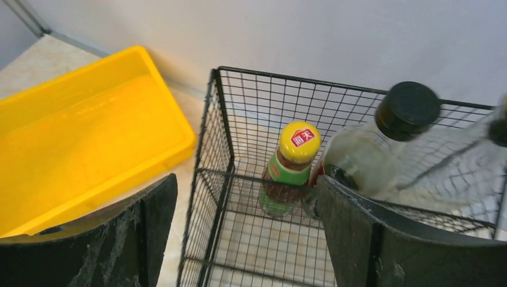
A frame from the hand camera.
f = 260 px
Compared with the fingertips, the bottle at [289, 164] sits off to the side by 0.035 metres to the right.
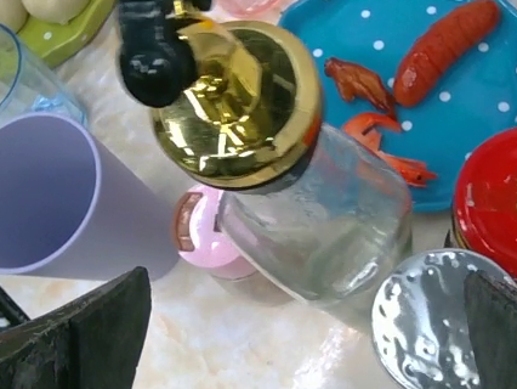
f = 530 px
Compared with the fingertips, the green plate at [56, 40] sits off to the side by 0.220 metres to the left.
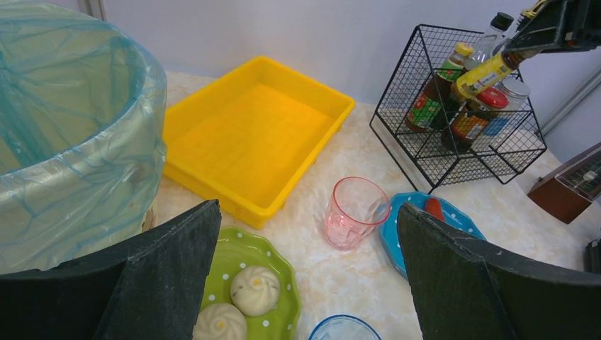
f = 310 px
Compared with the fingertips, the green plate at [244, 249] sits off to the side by 0.083 metres to the left.
